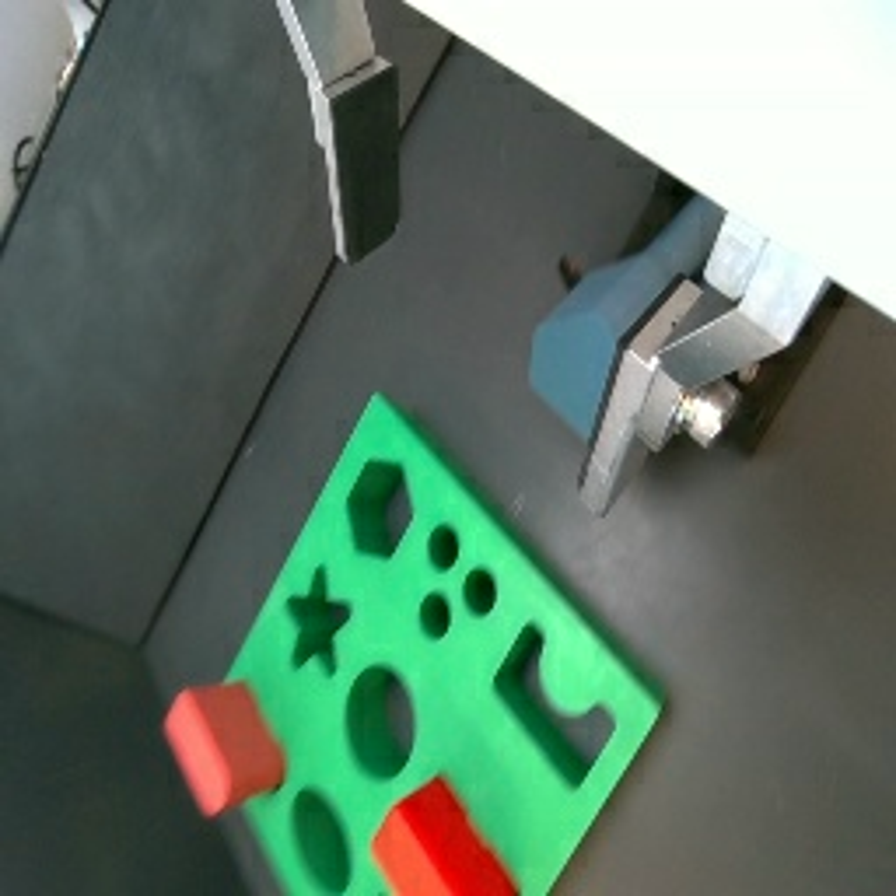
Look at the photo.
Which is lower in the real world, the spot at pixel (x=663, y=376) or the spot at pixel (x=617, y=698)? spot at pixel (x=617, y=698)
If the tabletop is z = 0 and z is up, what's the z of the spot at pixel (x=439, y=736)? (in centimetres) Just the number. 4.9
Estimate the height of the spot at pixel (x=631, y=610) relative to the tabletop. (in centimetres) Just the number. 0.0
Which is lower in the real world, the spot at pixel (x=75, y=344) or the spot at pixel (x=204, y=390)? spot at pixel (x=204, y=390)
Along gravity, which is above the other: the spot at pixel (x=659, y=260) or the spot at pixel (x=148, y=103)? spot at pixel (x=148, y=103)
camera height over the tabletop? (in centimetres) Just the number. 36.0
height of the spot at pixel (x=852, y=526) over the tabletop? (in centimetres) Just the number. 0.0
